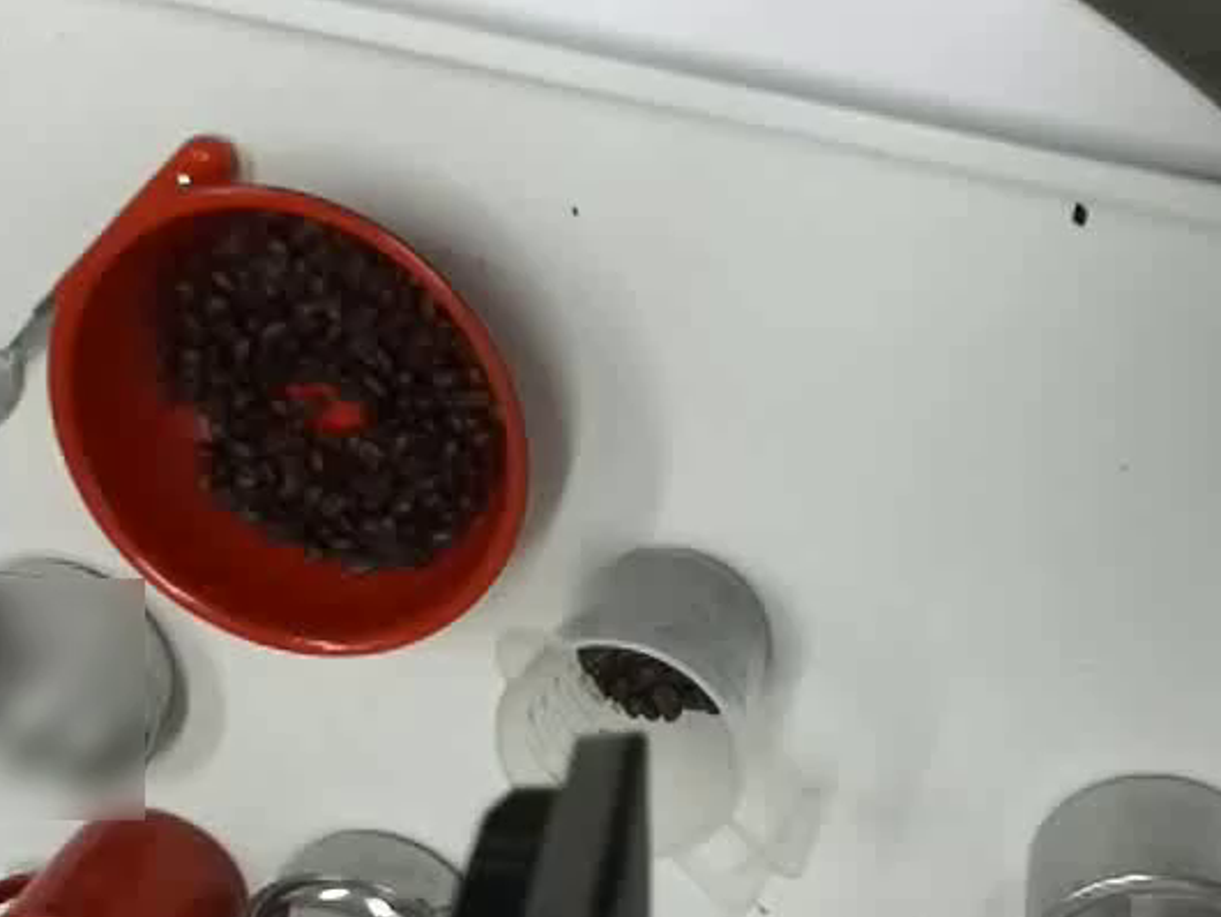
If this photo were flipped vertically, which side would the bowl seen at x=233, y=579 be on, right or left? left
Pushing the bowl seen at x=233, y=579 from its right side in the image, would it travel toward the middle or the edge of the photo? the edge
